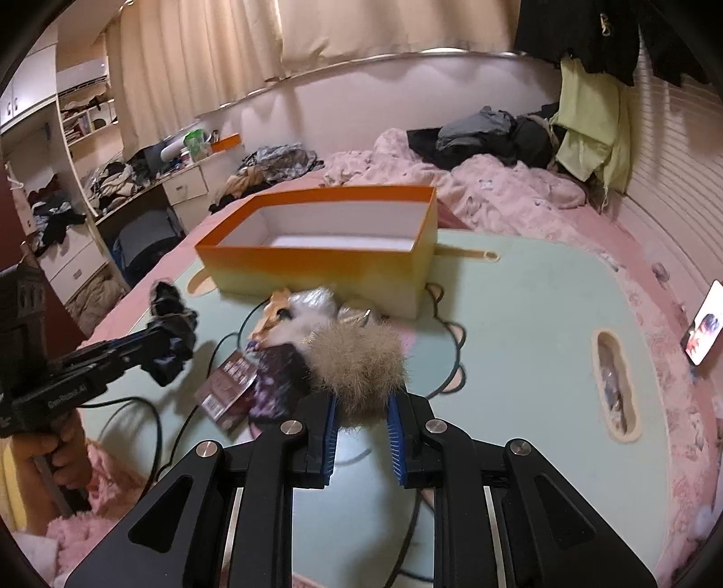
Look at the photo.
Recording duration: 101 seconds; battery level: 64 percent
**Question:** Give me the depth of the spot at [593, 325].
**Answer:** 178 millimeters.

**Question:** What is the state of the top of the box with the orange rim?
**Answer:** Open, with no lid on

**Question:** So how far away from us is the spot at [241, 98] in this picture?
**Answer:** 1172 millimeters.

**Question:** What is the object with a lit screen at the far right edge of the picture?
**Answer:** A smartphone

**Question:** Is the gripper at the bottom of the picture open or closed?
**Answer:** The gripper is open, with a gap between its two jaws.

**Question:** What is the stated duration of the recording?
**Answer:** 101 seconds

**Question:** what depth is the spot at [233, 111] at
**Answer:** 1288 millimeters.

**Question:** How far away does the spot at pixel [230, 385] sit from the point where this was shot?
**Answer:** 181 millimeters.

